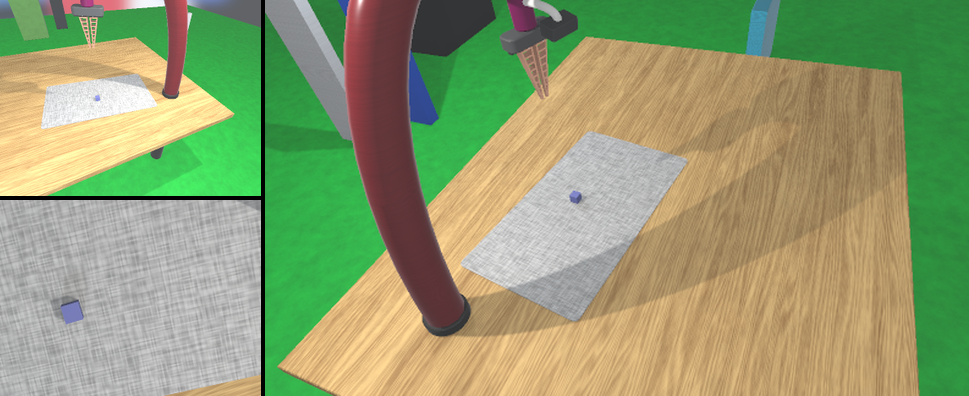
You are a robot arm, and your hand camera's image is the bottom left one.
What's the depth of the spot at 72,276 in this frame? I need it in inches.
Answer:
17.5 inches
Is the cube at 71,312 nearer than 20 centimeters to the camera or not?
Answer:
No
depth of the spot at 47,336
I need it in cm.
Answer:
44.9 centimeters
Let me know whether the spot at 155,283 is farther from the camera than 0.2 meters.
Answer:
Yes
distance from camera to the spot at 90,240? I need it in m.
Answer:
0.442 meters
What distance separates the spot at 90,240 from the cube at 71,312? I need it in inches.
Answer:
3.3 inches
